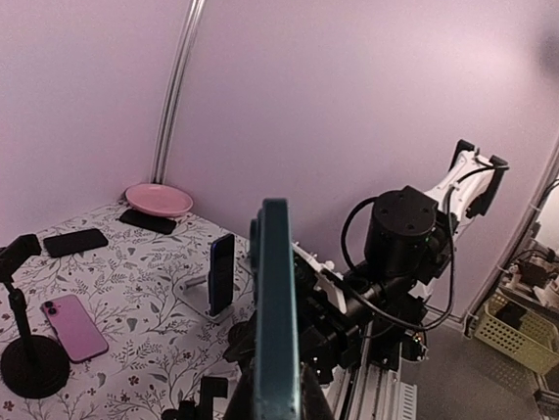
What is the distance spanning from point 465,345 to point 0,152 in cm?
114.9

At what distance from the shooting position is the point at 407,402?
521mm

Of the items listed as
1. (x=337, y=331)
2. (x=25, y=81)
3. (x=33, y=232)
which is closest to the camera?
(x=337, y=331)

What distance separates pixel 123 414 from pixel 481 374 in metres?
0.755

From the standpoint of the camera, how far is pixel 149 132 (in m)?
0.907

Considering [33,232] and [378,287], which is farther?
[33,232]

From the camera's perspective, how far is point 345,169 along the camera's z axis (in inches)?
32.30

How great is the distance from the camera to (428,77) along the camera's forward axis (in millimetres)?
683

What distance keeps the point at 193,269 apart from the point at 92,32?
575 millimetres

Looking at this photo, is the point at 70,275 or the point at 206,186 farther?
the point at 206,186

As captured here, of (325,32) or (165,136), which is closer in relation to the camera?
(325,32)

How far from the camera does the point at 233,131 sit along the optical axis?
897 millimetres

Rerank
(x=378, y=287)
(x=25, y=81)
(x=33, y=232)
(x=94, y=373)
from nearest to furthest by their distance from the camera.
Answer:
(x=378, y=287)
(x=94, y=373)
(x=25, y=81)
(x=33, y=232)

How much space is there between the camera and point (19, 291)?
1.023 feet

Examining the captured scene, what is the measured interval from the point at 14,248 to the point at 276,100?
693 mm

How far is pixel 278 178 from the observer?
2.924ft

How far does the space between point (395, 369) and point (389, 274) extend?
41.5 centimetres

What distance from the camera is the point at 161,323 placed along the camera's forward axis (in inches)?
21.61

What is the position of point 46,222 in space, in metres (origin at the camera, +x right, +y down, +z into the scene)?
(-0.549, 0.029, 0.656)

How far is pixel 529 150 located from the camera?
25.11 inches

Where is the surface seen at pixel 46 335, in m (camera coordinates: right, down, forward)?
(-0.377, 0.203, 0.424)

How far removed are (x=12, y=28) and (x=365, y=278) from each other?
0.681 meters

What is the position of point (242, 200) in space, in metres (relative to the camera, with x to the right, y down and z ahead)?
(-0.106, -0.028, 0.948)
